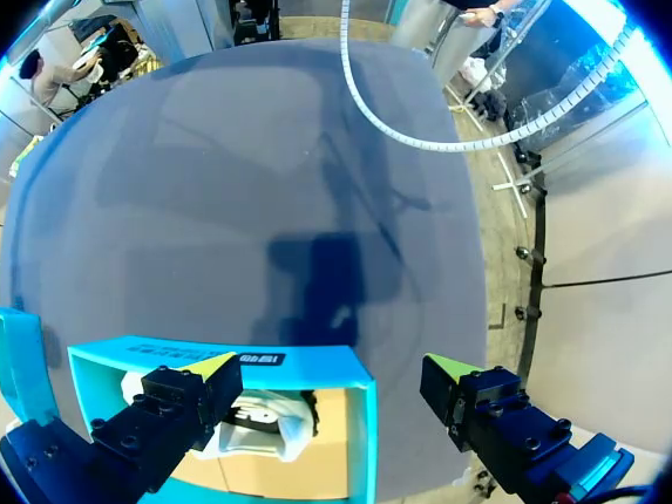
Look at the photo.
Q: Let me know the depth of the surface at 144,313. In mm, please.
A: 298mm.
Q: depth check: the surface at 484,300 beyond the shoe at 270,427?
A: Yep.
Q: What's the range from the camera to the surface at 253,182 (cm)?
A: 35.0cm.
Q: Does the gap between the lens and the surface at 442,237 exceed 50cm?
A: Nope.
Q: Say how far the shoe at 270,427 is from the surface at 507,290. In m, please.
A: 1.433m.
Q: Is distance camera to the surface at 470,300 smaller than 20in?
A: Yep.
